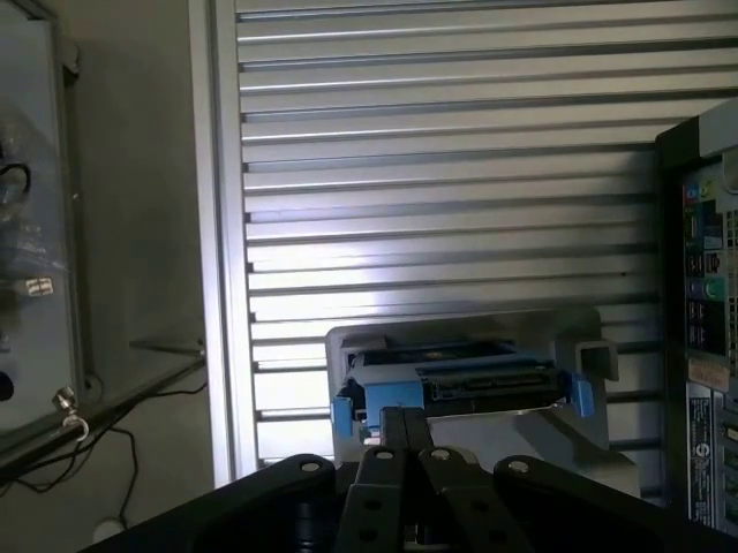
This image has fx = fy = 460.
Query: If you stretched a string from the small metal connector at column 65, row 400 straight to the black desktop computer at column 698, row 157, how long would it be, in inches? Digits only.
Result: 22.7
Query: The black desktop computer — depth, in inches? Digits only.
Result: 11.9
